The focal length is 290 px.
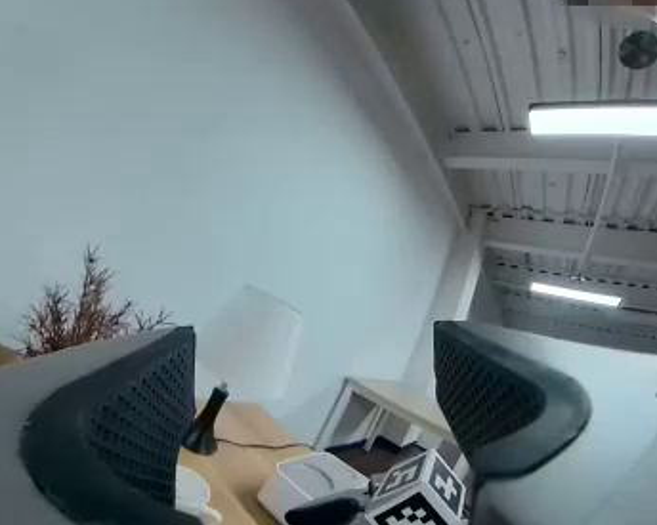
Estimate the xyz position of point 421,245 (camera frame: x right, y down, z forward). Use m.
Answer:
(0.787, -0.126, 2.442)

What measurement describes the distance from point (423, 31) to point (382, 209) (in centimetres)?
123.7

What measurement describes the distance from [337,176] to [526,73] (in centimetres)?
143.9

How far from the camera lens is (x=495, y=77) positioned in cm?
152.5

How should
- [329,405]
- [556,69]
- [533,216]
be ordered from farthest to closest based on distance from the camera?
[533,216] > [329,405] > [556,69]

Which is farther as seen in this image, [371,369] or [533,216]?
[533,216]

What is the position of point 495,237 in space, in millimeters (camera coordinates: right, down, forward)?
(1854, -196, 3026)

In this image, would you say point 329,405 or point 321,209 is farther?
point 329,405

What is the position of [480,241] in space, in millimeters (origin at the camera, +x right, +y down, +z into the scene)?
(1601, -159, 2921)

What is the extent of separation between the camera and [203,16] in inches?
30.96

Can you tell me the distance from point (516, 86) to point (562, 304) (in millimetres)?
3569

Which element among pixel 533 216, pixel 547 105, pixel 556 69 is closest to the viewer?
pixel 547 105

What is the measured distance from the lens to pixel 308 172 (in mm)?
1395

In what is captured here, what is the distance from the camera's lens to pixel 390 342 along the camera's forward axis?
96.19 inches

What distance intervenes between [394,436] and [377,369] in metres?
1.011

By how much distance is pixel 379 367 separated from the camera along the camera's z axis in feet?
7.925

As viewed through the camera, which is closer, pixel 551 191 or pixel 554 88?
pixel 554 88

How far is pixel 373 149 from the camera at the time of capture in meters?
1.702

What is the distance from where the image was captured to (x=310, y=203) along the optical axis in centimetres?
145.6

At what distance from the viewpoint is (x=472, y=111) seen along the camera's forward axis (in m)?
1.911

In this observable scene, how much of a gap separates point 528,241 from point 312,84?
2784mm

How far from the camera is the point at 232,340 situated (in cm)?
54.7

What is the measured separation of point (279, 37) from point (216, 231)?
952mm
